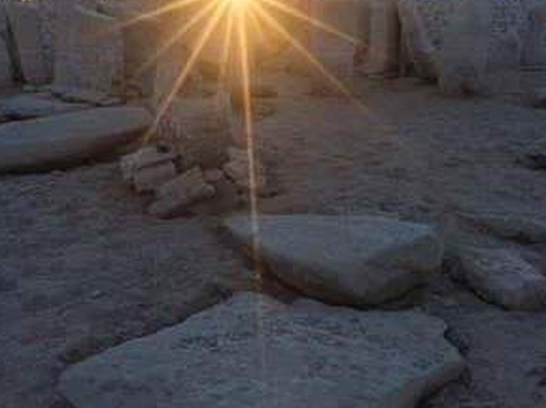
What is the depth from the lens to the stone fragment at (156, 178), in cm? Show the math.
Opposite edges: (132, 183), (177, 169)
Real span across the view ≈ 34.6 cm
Span in the image = sqrt((177 - 132)^2 + (183 - 169)^2) = 47 px
Focal length ≈ 570 px
Distance from the camera = focal length * real span / span in the image = 570 * 34.6 / 47 = 419.6 cm
